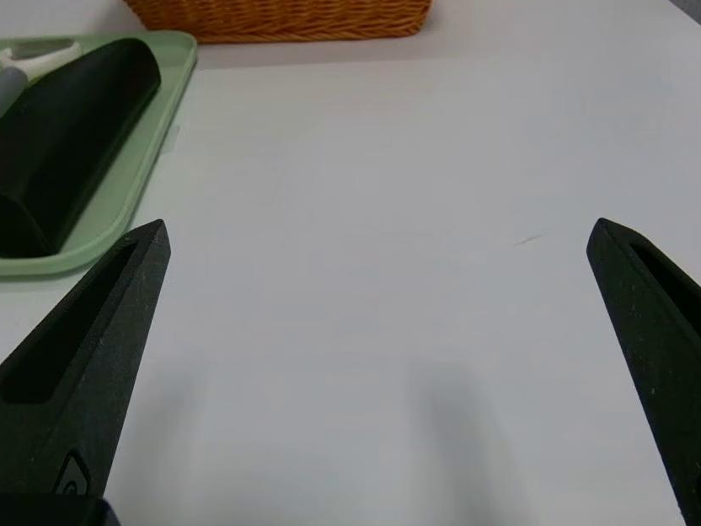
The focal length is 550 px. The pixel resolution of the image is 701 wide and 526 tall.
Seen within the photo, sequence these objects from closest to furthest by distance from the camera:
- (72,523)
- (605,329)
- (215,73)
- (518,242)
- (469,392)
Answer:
(72,523) → (469,392) → (605,329) → (518,242) → (215,73)

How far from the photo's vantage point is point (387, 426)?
0.626 feet

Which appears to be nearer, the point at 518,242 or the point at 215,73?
the point at 518,242

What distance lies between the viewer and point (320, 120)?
0.353 metres

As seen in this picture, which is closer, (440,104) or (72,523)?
(72,523)

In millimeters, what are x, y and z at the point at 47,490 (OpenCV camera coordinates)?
(-39, 29, 69)

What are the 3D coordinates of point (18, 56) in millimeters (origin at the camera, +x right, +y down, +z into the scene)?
(-258, -161, 414)

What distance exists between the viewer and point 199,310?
9.10 inches

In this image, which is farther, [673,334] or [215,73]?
[215,73]

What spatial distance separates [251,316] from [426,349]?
73 millimetres

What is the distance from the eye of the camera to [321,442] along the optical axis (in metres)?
0.186

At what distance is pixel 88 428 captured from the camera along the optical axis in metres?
0.082

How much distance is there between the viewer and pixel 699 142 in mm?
330

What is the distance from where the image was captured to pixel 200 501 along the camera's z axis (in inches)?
6.75

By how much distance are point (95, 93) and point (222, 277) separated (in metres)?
0.147

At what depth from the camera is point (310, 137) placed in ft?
1.106

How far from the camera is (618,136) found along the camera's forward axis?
0.336 m

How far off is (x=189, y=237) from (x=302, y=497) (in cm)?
14.3

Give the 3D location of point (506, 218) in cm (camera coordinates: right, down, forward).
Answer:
(7.8, -2.2, 27.7)

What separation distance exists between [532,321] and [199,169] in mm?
198

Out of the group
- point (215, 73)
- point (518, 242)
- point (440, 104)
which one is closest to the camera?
point (518, 242)

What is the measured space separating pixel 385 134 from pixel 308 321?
0.158 metres

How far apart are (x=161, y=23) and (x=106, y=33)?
0.250ft
